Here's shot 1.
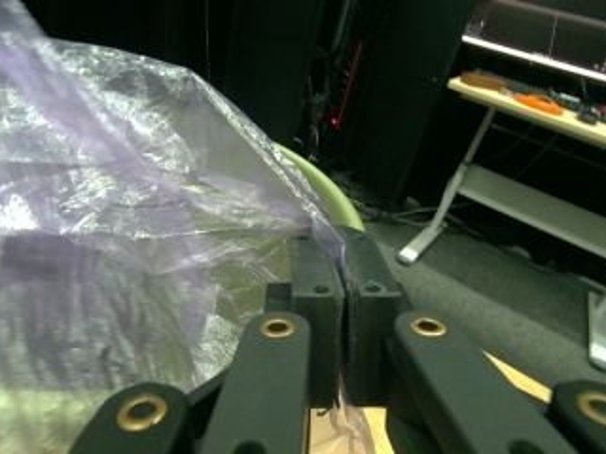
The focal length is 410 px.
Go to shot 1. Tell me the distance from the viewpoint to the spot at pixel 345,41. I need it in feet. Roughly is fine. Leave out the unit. 6
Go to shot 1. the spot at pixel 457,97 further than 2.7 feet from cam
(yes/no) yes
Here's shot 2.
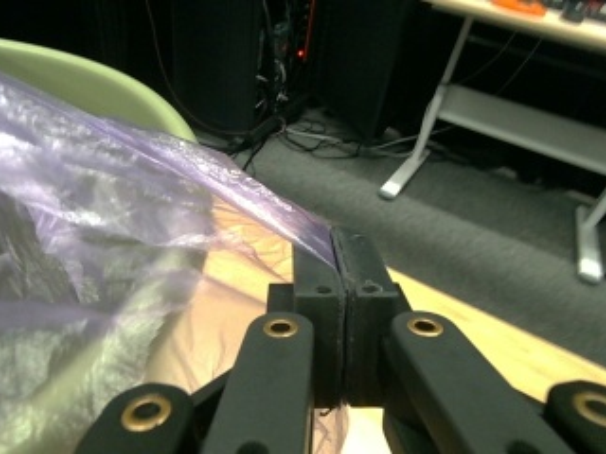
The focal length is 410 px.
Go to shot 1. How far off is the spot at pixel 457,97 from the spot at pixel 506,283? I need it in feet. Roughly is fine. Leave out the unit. 3
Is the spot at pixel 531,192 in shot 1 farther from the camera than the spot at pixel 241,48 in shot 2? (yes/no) yes
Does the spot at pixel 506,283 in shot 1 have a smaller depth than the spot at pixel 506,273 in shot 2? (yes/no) no
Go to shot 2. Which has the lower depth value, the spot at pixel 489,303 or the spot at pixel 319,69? spot at pixel 489,303
